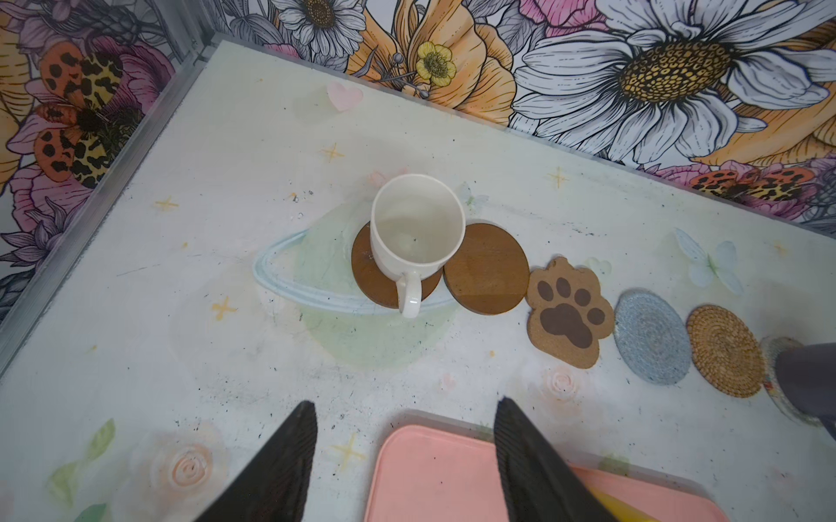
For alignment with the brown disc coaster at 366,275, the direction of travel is left.
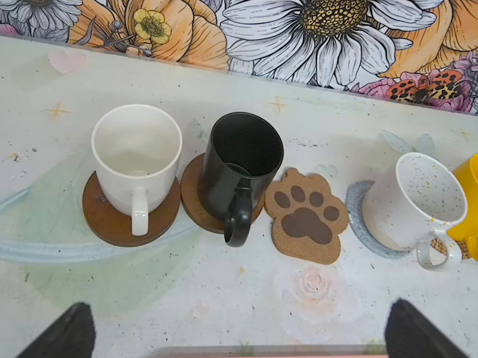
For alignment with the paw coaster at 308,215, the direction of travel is right.
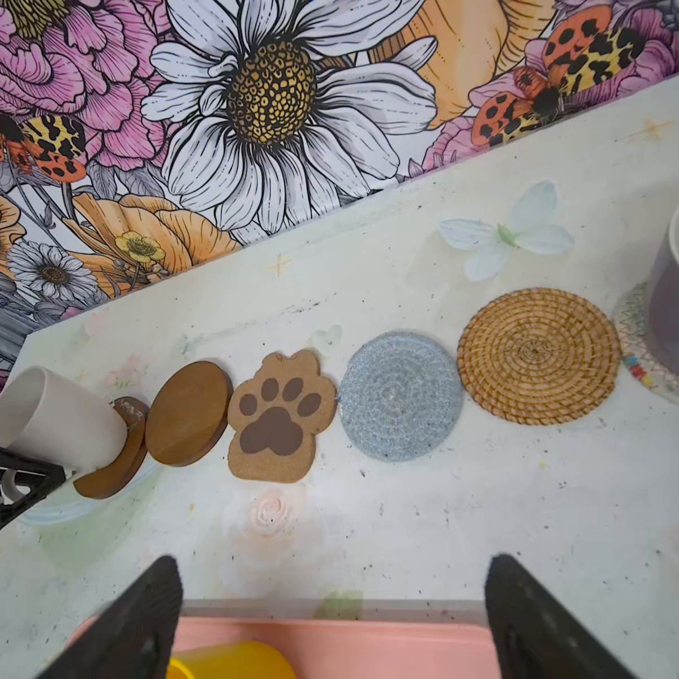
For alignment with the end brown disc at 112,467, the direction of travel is left.
